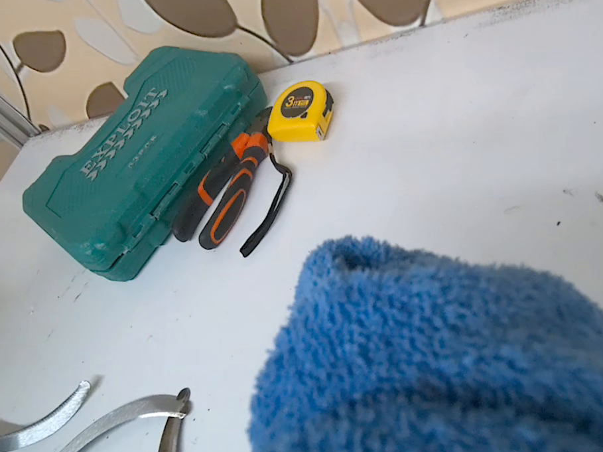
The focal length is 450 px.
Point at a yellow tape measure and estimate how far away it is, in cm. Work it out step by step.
Location: (306, 104)
Endpoints: (272, 111), (332, 111)
Span in pixels = 332 - 272 = 60 px
Physical span ≈ 5.9 cm
Depth = focal length * physical span / span in pixels = 450 * 5.9 / 60 = 44.2 cm
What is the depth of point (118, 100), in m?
0.639
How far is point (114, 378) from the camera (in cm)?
38.0
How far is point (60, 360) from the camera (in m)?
0.423
